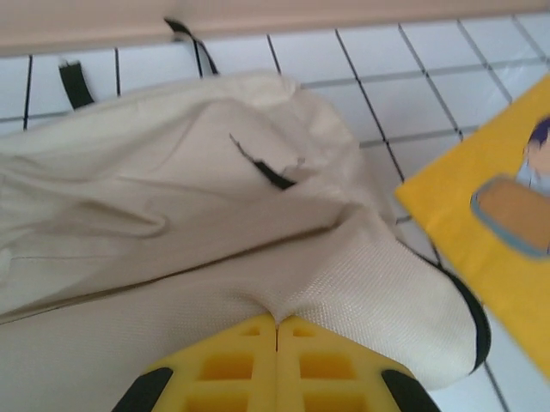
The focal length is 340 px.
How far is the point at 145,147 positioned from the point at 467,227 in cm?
28.4

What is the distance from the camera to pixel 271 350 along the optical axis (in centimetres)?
7.1

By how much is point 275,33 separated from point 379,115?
0.190m

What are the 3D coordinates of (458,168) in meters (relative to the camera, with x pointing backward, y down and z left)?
(-0.225, -0.026, -0.123)

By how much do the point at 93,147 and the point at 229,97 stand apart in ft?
0.477

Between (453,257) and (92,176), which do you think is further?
(92,176)

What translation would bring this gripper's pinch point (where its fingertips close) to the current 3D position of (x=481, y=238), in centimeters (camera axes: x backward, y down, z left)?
(-10.9, -1.6, -12.4)

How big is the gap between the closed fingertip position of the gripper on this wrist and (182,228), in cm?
23.6

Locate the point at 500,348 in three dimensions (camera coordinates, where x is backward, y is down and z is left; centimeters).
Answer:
(-30.9, 12.9, -20.9)

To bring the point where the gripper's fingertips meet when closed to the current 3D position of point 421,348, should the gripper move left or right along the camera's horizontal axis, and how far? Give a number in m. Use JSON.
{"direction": "right", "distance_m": 0.048}

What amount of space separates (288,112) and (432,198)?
199mm

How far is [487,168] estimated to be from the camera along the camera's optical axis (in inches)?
8.36

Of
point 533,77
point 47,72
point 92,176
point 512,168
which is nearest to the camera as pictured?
point 512,168

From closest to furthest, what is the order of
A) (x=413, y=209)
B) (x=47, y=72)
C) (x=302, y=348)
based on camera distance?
(x=302, y=348)
(x=413, y=209)
(x=47, y=72)

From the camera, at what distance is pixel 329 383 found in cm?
6.0

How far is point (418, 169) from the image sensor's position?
1.280 feet

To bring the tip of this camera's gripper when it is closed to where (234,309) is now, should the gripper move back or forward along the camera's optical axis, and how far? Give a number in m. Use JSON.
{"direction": "forward", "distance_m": 0.023}

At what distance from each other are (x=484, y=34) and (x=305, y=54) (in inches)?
11.29

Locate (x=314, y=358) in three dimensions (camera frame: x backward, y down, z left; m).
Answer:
(-0.072, 0.032, -0.009)

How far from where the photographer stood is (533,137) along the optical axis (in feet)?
0.656

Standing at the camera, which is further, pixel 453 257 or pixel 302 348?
pixel 453 257

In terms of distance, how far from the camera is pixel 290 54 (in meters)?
0.455

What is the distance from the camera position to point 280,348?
7.2 centimetres

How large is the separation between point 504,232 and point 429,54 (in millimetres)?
378

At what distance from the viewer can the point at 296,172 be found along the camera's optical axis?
1.115 ft

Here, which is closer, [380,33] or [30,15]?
[30,15]

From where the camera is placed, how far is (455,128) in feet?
1.388
